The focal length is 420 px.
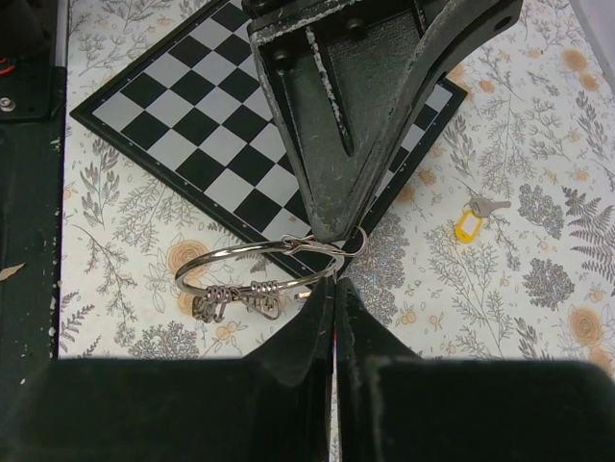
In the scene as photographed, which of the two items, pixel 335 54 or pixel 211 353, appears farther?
pixel 211 353

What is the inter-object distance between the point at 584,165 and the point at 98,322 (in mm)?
583

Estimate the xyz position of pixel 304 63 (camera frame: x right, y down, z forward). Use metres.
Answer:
(-0.001, -0.066, 0.164)

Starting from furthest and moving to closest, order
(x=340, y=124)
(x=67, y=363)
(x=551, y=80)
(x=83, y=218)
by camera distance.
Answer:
(x=551, y=80) > (x=83, y=218) > (x=340, y=124) > (x=67, y=363)

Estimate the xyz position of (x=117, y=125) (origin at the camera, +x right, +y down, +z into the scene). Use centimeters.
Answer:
(-19.1, -10.7, 43.5)

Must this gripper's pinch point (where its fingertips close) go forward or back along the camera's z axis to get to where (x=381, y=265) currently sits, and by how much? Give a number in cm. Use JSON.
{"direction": "forward", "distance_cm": 28.4}

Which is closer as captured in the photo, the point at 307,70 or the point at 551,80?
the point at 307,70

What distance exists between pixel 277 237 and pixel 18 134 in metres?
0.28

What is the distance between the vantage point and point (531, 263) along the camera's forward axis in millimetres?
451

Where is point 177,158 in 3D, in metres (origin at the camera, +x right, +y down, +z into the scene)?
(-0.130, -0.073, 0.429)

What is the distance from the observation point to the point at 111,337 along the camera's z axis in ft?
1.26

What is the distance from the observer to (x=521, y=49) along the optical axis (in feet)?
1.86

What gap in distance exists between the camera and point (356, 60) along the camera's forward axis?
0.518 ft

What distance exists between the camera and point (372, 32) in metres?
0.16

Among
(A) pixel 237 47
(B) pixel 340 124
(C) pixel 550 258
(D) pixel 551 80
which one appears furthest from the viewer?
(D) pixel 551 80

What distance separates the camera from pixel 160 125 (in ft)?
1.45

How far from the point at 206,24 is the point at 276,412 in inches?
21.06

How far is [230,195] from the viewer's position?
0.42 meters

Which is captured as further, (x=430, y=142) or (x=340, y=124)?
(x=430, y=142)

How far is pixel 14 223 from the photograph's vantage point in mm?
410

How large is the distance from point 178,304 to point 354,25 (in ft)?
1.04

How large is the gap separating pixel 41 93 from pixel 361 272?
0.38 m

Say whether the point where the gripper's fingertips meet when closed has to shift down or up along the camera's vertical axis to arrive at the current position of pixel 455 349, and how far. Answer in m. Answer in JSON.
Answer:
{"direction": "down", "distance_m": 0.100}

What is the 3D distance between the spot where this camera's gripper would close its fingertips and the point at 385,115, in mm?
65

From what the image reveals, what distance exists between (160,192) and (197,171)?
45mm

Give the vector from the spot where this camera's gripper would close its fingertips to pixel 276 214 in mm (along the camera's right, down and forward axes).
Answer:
(-40, -37, 270)

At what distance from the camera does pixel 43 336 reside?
14.84 inches
